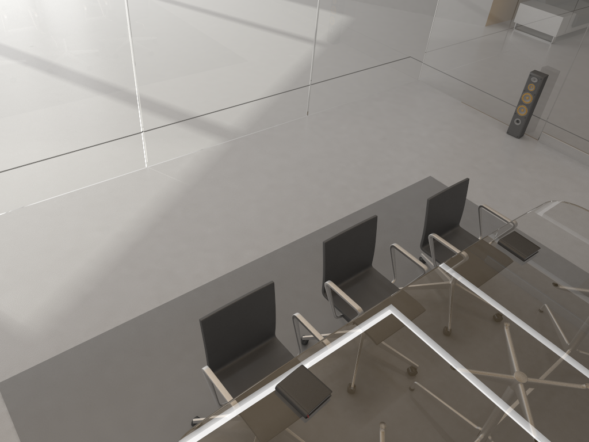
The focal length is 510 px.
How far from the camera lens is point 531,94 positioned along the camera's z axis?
5.23 meters

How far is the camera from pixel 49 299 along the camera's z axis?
132 inches

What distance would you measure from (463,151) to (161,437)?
398 centimetres

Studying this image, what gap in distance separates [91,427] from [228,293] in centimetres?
118

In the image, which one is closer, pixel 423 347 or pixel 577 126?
pixel 423 347

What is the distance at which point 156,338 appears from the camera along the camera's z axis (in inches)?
125

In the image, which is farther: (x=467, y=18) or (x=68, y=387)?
(x=467, y=18)

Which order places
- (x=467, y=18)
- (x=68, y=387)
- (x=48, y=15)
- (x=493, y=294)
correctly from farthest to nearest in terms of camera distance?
(x=467, y=18) → (x=48, y=15) → (x=68, y=387) → (x=493, y=294)

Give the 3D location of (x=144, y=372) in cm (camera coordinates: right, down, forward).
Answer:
(-88, 89, 299)

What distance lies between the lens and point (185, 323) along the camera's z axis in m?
3.29

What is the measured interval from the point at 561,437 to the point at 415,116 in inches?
166

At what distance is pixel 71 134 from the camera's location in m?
3.96

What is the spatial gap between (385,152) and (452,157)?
2.25 feet

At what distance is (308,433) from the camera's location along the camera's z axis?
203 cm

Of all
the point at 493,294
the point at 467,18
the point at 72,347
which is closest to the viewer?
the point at 493,294

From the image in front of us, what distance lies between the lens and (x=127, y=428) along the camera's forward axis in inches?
107

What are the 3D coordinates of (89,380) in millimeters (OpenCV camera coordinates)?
(-1176, 912, 2924)

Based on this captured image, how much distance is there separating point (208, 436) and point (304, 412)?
389 mm

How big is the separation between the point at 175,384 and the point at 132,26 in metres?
2.59

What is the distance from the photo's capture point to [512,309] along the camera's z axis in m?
2.63

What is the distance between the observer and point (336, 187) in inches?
180

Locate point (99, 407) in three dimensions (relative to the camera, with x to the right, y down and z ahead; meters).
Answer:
(-1.07, 1.03, 2.80)

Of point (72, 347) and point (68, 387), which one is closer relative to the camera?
point (68, 387)
